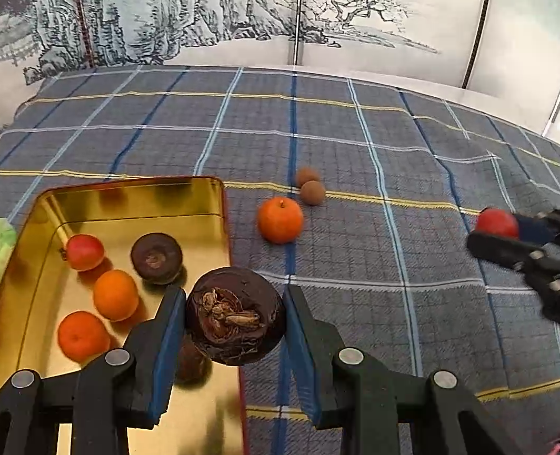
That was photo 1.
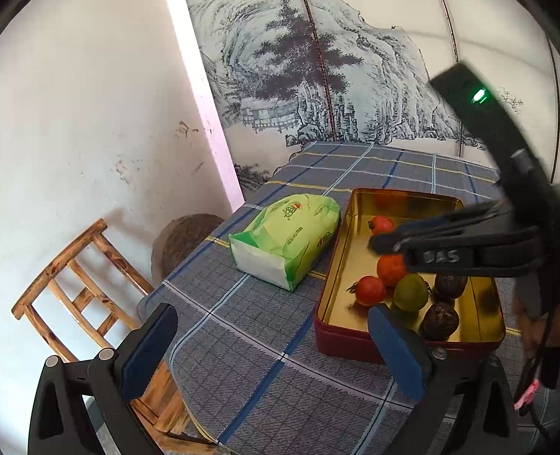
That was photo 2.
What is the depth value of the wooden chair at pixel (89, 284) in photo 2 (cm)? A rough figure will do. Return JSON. {"answer_cm": 45}
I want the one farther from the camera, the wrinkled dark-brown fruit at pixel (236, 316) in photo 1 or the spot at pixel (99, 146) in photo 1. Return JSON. {"answer": "spot at pixel (99, 146) in photo 1"}
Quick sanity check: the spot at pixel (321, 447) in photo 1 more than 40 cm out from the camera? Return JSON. {"answer": false}
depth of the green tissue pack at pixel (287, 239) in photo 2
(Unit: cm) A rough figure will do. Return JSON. {"answer_cm": 25}
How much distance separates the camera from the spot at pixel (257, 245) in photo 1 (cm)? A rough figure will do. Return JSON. {"answer_cm": 29}
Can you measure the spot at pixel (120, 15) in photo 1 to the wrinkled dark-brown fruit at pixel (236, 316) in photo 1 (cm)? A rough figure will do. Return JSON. {"answer_cm": 74}
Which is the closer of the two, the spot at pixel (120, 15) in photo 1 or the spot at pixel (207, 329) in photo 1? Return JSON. {"answer": "spot at pixel (207, 329) in photo 1"}
